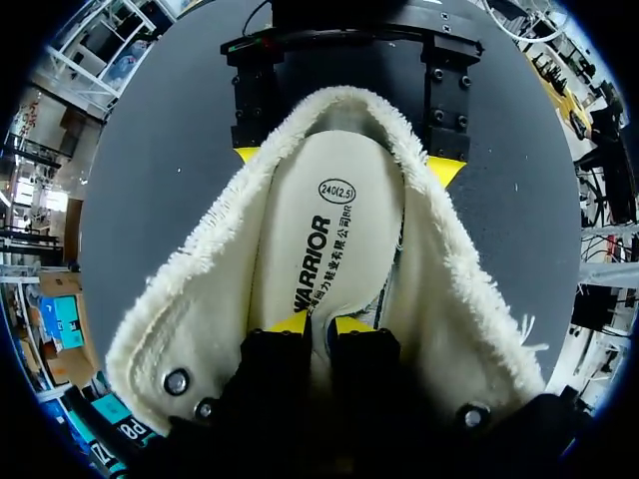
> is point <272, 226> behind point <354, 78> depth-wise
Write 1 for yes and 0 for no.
0
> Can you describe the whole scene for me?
A wide-angle camera looks down at a cream, fuzzy-edged shoe opened wide over a dark grey round surface, with black gripper parts and yellow tips around it. Inside the shoe is a pale insole with printed lettering. A cluttered workspace with shelves, boxes and equipment is visible around the edges.
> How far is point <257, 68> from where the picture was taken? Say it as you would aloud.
Eight centimetres.
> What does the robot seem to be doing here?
It seems to be handling the insole of a fleece-edged shoe with its gripper.
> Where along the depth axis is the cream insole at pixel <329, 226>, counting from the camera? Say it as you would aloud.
Ten centimetres.
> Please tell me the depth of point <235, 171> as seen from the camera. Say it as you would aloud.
Thirteen centimetres.
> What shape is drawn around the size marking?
The size marking is enclosed in an oval.
